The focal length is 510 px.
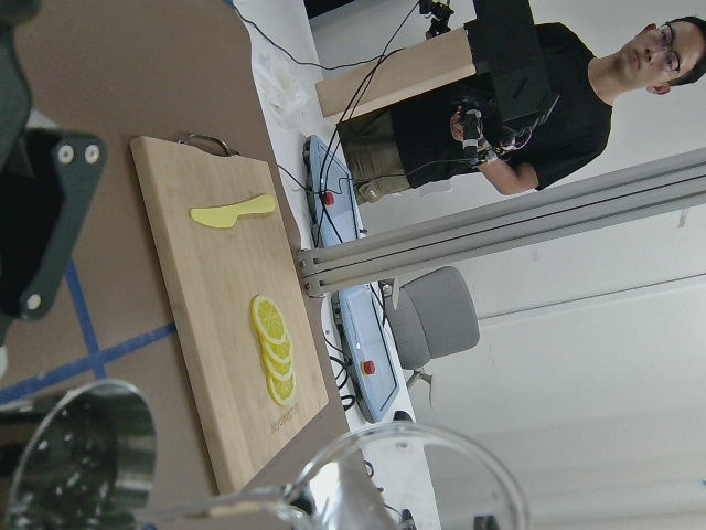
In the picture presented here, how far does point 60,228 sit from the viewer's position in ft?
0.480

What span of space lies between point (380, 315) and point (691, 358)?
182.0cm

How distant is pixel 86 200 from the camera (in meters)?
0.153

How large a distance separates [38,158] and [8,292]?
1.52 inches

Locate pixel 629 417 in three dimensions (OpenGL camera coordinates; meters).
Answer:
(1.324, -0.744, -2.452)

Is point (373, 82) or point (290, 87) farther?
point (373, 82)

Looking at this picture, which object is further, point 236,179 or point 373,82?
point 373,82

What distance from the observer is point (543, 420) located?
257.6 centimetres

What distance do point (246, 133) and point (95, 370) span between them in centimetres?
39.7

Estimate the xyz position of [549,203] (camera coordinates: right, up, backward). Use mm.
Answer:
(236, 72, -616)

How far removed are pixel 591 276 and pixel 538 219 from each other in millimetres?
1998

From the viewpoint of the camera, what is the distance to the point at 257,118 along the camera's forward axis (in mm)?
716

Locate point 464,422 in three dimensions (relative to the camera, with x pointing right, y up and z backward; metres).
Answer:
(0.585, -0.841, -2.700)

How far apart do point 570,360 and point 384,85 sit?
1.807 meters

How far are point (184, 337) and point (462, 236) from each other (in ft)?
1.188

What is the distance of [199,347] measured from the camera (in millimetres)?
454

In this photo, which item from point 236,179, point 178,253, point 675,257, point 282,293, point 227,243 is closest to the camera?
point 178,253

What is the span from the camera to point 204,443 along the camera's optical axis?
0.457 meters

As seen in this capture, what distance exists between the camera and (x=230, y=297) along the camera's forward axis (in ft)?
1.692

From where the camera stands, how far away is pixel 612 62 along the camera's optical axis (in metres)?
1.555

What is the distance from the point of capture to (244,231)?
1.884 ft

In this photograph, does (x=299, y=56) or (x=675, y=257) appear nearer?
(x=299, y=56)

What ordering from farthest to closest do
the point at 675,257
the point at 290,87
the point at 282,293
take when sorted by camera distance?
the point at 675,257
the point at 290,87
the point at 282,293
